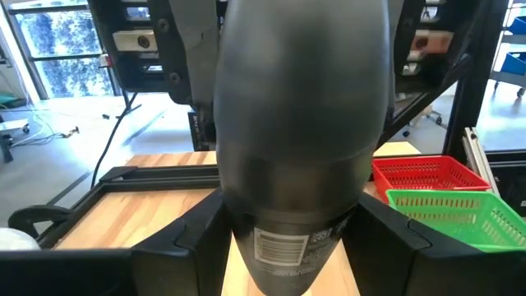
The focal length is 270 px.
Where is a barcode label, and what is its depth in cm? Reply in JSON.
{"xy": [278, 247], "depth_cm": 8.2}
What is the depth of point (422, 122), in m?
3.06
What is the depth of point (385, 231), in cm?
6.9
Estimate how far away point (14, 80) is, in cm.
407.6
